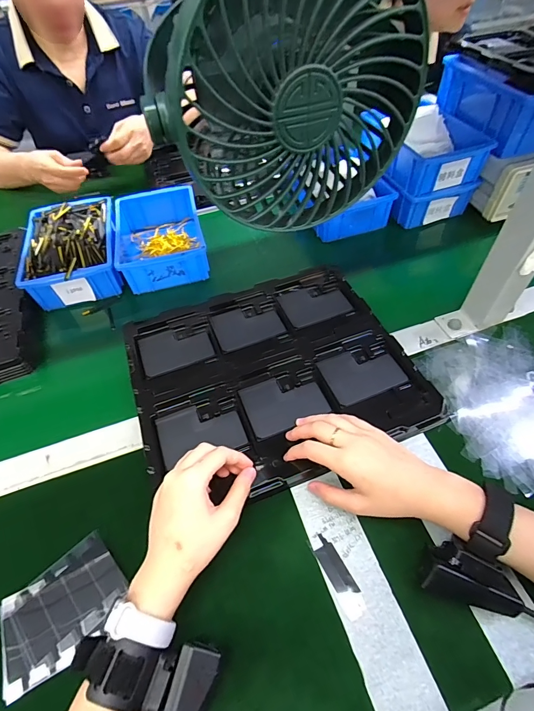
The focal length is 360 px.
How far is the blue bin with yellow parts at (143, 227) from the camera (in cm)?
60.2
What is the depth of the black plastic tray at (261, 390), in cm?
45.5
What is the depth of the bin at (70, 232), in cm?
58.5
